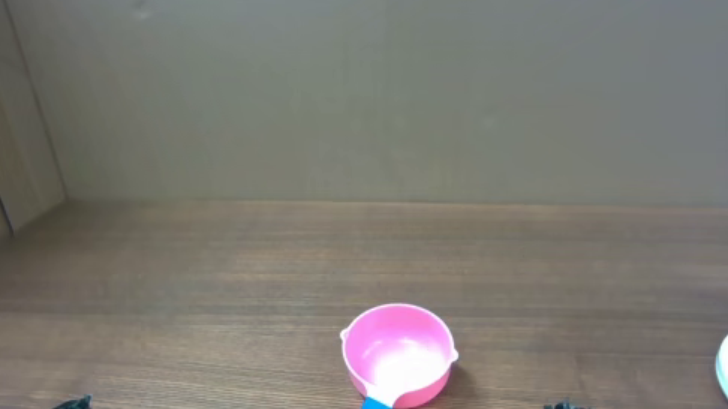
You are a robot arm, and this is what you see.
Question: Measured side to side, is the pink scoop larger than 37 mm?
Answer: yep

